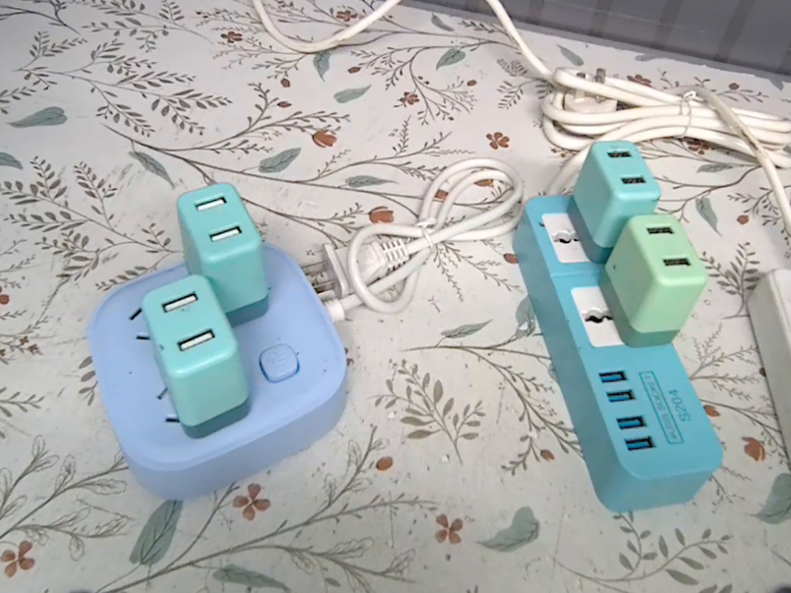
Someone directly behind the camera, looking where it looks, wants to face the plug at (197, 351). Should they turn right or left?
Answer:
Left
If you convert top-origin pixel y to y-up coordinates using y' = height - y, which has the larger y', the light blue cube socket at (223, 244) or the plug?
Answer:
The light blue cube socket
